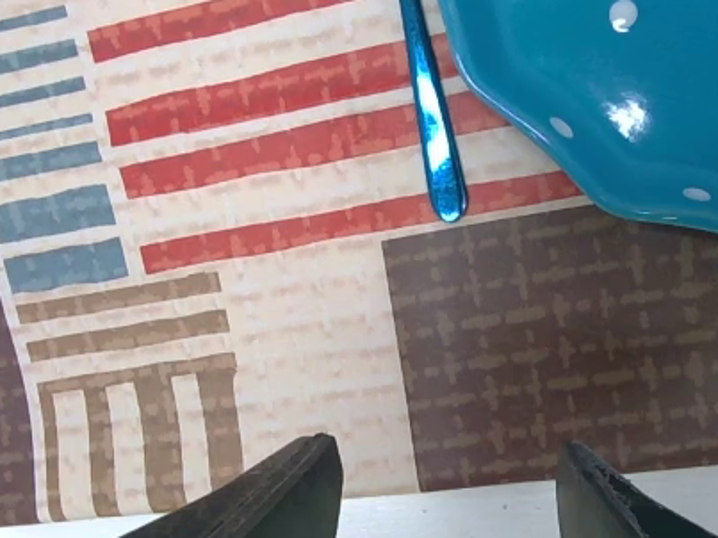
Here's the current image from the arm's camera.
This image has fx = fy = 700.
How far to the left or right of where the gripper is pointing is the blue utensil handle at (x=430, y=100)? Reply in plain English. 0.006 m to the left or so.
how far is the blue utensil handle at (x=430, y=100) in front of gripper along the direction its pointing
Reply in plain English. The blue utensil handle at (x=430, y=100): 0.114 m.
